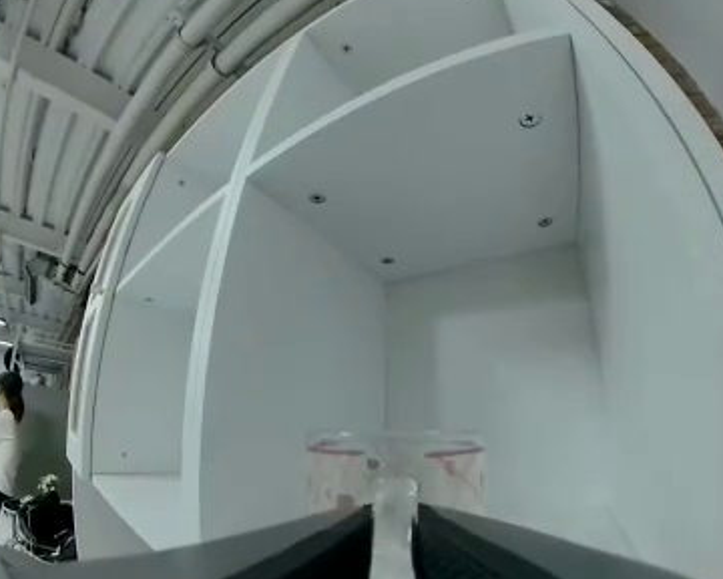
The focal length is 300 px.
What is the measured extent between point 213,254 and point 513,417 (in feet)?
1.07

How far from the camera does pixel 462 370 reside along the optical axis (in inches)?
12.95

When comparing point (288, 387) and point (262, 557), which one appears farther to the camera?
point (288, 387)

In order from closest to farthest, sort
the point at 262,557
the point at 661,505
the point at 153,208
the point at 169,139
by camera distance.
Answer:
the point at 262,557
the point at 661,505
the point at 153,208
the point at 169,139

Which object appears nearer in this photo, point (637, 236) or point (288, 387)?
point (637, 236)

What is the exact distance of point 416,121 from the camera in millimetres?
207

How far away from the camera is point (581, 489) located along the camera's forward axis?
0.21m

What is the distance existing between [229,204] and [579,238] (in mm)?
338

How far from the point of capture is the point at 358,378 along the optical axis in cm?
33.1

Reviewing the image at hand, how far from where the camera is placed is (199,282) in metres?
0.45

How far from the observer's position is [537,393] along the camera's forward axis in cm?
27.3

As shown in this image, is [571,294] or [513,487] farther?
[571,294]

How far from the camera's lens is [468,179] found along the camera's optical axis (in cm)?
25.2

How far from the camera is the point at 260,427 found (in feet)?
0.70

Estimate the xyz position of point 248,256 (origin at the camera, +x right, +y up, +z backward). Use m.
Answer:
(-0.093, 0.029, -0.249)

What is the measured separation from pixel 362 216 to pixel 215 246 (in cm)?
14.0

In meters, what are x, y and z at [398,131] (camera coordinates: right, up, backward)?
(0.025, 0.116, -0.217)

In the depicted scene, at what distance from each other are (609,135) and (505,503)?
33.0 cm

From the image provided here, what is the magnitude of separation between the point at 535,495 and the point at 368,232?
330 mm

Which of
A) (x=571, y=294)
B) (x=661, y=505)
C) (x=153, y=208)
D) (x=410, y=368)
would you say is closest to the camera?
(x=661, y=505)

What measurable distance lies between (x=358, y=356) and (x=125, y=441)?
0.46m

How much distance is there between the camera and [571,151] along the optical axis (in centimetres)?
20.4

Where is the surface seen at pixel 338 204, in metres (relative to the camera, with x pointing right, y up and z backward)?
(-0.022, 0.081, -0.293)
